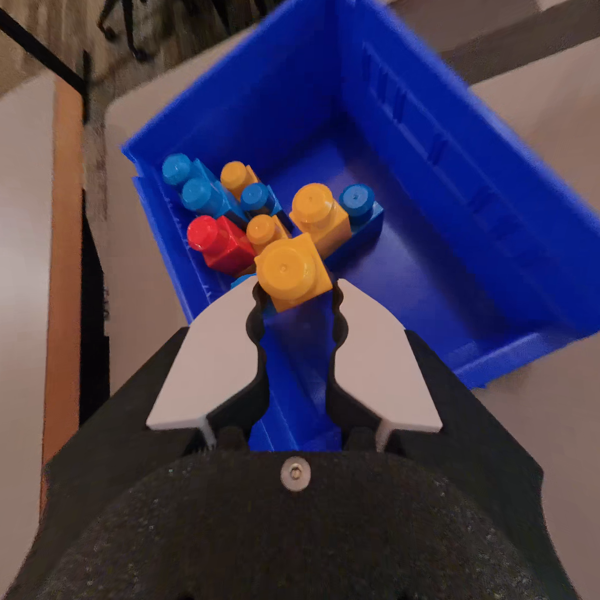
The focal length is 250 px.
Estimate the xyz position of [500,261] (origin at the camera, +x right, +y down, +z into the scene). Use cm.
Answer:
(14.0, -2.7, 17.6)

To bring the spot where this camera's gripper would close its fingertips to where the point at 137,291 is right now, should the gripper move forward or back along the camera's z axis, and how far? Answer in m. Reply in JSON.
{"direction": "forward", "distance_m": 0.176}

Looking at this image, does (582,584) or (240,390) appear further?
(582,584)

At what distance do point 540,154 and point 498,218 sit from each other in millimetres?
120

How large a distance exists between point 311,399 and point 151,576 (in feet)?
0.693

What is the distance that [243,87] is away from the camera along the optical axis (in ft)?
0.694

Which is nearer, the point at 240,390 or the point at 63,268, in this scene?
the point at 240,390

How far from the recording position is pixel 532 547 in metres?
0.044

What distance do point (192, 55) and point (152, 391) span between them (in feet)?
6.465

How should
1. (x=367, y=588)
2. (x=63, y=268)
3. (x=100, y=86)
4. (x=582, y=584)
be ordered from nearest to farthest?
(x=367, y=588), (x=582, y=584), (x=63, y=268), (x=100, y=86)

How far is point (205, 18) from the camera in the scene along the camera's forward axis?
1.385 metres

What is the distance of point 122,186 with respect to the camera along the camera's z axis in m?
0.355

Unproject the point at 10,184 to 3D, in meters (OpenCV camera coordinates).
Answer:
(-0.372, -0.148, 0.324)

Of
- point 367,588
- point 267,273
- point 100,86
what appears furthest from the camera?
point 100,86

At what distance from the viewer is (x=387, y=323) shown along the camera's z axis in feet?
0.311

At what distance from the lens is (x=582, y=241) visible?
0.400 ft

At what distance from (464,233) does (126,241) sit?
389 mm

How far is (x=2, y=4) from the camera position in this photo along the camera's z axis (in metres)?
2.122

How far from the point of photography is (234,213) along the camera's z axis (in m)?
0.208

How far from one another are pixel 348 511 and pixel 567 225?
0.541 feet

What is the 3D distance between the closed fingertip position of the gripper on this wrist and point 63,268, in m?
0.310

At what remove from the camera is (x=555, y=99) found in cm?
21.6

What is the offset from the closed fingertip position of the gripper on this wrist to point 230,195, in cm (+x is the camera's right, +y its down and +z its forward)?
(-5.9, -8.2, 7.6)

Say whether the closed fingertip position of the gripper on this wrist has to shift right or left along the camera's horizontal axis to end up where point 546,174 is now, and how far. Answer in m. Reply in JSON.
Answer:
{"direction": "right", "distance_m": 0.120}

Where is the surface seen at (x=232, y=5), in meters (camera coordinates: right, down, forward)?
(-0.358, -1.565, 1.338)

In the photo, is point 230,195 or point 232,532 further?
point 230,195

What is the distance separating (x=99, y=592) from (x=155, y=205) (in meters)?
0.223
